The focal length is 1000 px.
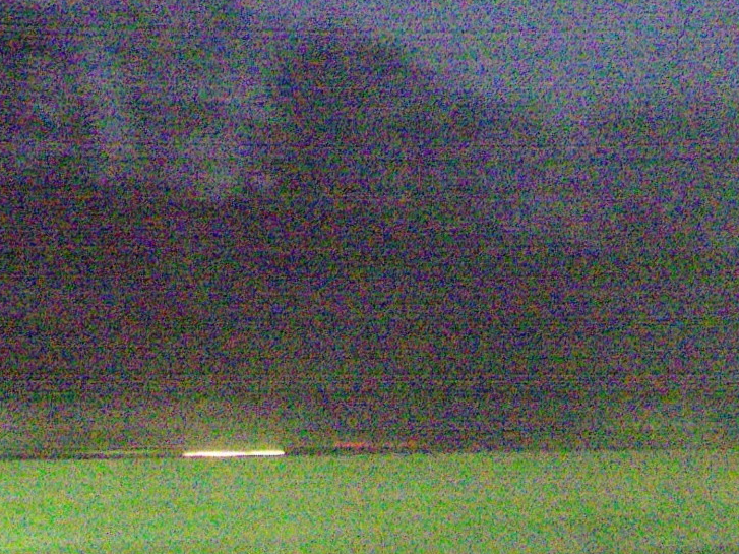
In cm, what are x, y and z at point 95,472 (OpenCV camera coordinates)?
(-200, 138, 737)

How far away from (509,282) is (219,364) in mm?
15659

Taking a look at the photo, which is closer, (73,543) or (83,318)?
(73,543)

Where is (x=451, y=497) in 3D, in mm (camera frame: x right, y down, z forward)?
(723, 1857, 8639)

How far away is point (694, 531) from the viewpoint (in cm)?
962

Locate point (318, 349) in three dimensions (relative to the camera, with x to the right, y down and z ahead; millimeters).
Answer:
(-1922, 2653, 38333)

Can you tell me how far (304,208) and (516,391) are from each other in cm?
1451

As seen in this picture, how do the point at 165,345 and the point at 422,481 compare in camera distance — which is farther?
the point at 165,345

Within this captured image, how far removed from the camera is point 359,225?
46.6 metres

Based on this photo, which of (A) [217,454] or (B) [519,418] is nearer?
(A) [217,454]

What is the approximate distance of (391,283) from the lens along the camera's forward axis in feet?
125

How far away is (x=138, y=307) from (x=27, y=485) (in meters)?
27.9

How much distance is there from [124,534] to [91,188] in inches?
1097

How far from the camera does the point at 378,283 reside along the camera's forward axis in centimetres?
3808

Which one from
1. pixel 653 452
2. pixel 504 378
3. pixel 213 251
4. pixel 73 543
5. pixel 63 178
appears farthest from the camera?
pixel 504 378

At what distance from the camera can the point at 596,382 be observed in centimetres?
4229

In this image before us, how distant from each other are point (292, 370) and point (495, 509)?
28.5 m

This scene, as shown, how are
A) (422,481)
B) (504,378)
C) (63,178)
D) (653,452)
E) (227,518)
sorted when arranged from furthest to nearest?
(504,378) → (63,178) → (653,452) → (422,481) → (227,518)

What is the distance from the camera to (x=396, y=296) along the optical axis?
1504 inches

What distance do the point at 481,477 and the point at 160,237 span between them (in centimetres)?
2706

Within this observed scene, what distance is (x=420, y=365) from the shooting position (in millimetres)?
39078

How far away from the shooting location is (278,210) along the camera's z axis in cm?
4815

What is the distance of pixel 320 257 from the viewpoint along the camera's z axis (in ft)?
128
